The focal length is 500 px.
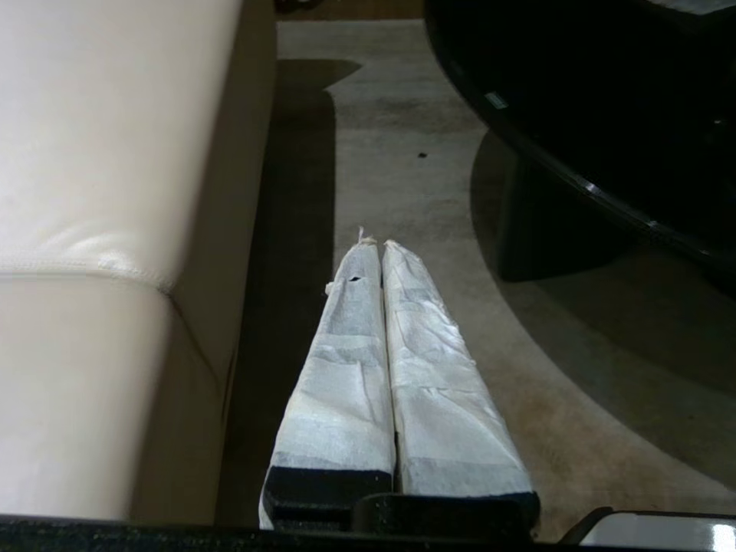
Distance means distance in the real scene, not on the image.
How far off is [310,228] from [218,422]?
1.706 ft

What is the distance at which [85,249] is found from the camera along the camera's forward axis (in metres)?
0.38

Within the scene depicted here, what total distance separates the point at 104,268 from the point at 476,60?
1.401 feet

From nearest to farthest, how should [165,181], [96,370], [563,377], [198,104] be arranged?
[96,370] → [165,181] → [198,104] → [563,377]

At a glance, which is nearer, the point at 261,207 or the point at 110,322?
the point at 110,322

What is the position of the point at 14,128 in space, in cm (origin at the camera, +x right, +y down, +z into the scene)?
(-33.9, -14.2, 45.3)

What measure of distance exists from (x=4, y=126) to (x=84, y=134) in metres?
0.08

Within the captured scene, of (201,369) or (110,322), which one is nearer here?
(110,322)

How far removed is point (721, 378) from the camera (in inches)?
31.86

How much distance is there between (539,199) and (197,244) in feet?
1.57

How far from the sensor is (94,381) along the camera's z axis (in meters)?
0.31

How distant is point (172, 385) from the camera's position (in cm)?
35.4

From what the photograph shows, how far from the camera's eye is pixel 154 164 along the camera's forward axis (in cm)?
43.7

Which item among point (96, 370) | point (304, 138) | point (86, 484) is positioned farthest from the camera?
point (304, 138)

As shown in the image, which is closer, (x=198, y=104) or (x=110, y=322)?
(x=110, y=322)

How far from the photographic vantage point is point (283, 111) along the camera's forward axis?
3.919 feet

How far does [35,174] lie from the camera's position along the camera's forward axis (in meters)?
0.42

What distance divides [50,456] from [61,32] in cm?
49.9

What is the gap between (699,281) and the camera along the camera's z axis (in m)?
0.91

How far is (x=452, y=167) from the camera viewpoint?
3.556 feet

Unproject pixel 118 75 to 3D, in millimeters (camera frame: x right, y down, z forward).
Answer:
(-263, -211, 507)

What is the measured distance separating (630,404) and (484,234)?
1.239 feet

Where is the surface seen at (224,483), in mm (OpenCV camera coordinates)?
(-202, 291, 680)
